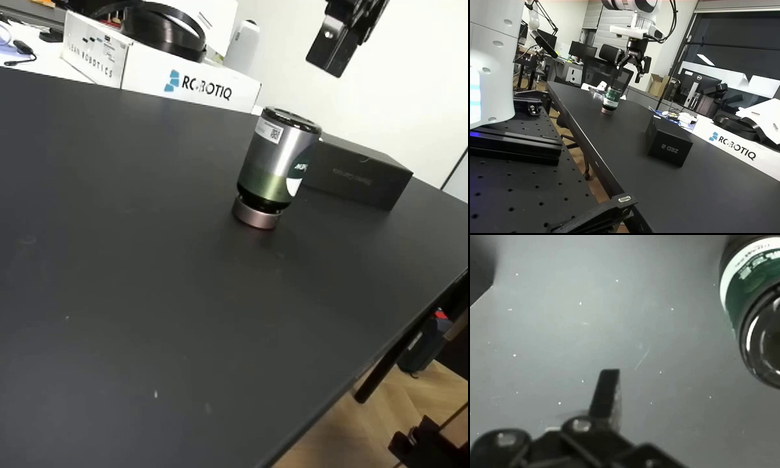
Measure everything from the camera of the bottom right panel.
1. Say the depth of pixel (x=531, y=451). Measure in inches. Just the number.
4.4
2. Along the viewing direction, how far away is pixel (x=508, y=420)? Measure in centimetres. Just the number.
38.7
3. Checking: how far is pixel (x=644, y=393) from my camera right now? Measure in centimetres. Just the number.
36.4
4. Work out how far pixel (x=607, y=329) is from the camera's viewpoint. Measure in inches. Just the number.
13.3
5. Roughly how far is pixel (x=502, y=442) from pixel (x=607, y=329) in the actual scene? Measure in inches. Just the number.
9.2
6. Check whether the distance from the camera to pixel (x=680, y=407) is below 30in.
Yes.
